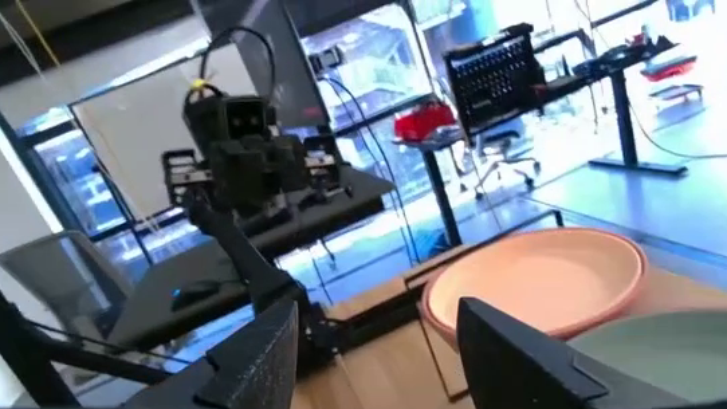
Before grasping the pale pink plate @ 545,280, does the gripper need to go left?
no

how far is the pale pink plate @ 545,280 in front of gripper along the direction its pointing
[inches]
11.6 inches

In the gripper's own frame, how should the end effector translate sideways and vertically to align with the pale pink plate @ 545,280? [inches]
right: 7.7 inches and down: 5.3 inches

